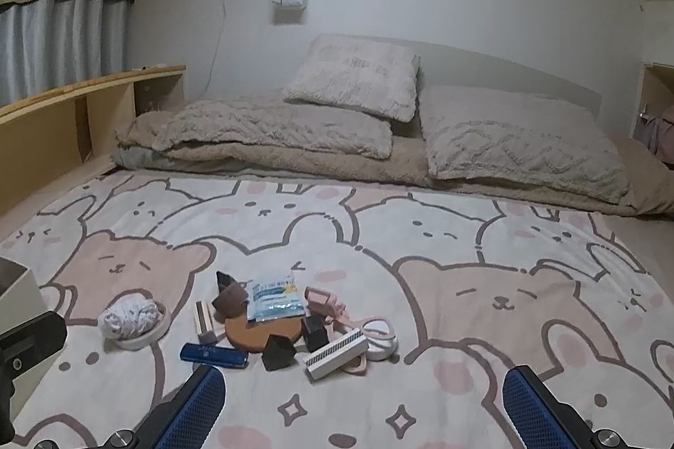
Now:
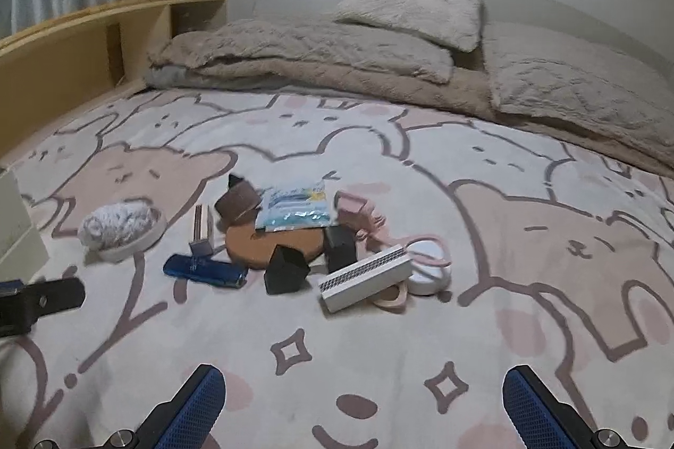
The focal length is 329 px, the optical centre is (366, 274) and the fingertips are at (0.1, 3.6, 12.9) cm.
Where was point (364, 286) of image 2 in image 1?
[336, 360]
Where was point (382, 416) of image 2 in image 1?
[360, 445]
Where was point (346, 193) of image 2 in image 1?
[313, 288]
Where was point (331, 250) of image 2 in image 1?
[308, 334]
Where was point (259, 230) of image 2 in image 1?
[251, 321]
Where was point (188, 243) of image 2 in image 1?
[197, 334]
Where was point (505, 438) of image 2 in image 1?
out of view
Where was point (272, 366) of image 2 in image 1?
[281, 421]
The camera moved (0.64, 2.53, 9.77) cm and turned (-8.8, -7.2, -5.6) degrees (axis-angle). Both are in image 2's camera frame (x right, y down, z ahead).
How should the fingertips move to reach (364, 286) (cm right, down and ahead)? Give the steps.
Same point in image 1: (336, 360)
Lens distortion: too large to triangulate
Depth ≈ 22.0 cm
Right of the camera = (x - centre x) × depth / focal length = (364 - 366) × 22.0 / 329 = -0.1 cm
Down from the camera = (y - centre y) × depth / focal length = (286 - 274) × 22.0 / 329 = 0.8 cm
From the fingertips = (right, down, depth) - fingertips = (-0.1, 0.8, 22.0) - (0.1, 3.6, 12.9) = (-0.2, -2.8, 9.1) cm
Between the fingers? no
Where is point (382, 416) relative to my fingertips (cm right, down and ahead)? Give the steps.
Same point in image 1: (360, 445)
Lens distortion: too large to triangulate
Depth ≈ 17.2 cm
Right of the camera ≈ 0.9 cm
Down from the camera ≈ 8.0 cm
From the fingertips = (right, down, depth) - fingertips = (0.9, 8.0, 17.2) - (0.1, 3.6, 12.9) = (0.8, 4.4, 4.3) cm
Between the fingers? no
